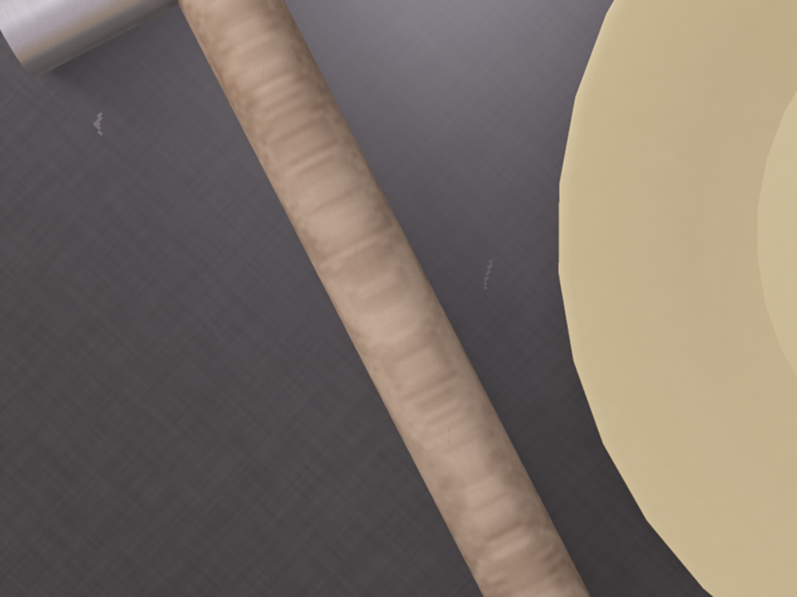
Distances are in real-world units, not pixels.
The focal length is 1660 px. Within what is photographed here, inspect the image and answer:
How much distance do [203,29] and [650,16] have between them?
4.52 inches

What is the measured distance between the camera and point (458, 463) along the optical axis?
0.423 metres

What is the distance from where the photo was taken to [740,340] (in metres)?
0.441

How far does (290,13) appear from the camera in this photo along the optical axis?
0.432m

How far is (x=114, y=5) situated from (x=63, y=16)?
0.013 m

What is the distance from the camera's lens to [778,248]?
1.456ft

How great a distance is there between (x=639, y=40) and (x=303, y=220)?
98mm

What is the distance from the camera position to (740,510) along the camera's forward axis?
0.433 m

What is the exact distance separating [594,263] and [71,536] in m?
0.159

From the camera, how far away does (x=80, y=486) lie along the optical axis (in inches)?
17.68

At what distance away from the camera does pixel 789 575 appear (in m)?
0.432

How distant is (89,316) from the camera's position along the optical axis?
448mm

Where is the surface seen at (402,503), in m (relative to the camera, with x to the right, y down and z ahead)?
(0.001, 0.056, 0.449)

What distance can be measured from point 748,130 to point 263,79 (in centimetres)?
12.9

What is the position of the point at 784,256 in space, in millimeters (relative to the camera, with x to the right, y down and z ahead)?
(103, -11, 444)

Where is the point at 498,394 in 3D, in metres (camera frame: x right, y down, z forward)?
(0.027, 0.026, 0.449)

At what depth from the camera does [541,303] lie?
17.64 inches

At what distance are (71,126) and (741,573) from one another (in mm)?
213
